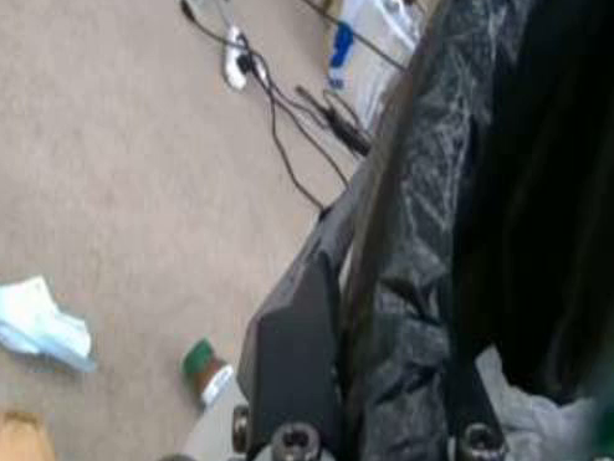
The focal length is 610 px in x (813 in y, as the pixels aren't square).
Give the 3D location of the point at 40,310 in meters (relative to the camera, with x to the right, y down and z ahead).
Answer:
(-0.282, 0.063, 0.628)

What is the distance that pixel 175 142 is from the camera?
3.633 feet

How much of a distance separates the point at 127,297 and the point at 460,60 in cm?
70.1

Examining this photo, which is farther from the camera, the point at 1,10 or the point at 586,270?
the point at 1,10

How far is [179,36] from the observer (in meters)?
1.42

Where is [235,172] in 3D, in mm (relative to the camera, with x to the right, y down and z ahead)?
(-142, -86, 1212)

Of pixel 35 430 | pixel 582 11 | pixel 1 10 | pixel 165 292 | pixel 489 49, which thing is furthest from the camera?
pixel 1 10

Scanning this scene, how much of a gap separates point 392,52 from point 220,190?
43.78 inches

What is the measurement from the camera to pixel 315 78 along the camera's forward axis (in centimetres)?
208.0

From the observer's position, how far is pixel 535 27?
0.14 metres

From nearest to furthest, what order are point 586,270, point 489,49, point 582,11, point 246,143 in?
point 489,49, point 582,11, point 586,270, point 246,143

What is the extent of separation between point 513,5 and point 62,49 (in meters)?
1.00

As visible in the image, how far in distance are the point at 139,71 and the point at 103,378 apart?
24.51 inches

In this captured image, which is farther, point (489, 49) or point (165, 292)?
point (165, 292)

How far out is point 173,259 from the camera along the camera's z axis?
0.89m

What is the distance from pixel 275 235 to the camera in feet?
3.87

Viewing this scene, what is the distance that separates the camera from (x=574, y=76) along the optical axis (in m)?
0.17

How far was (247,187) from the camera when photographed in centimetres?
121.7

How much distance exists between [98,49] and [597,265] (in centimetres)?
104.3

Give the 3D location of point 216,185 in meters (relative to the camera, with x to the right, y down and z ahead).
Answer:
(-0.166, -0.061, 1.124)

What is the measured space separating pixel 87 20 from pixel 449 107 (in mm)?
1139

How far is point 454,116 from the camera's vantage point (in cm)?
11.9
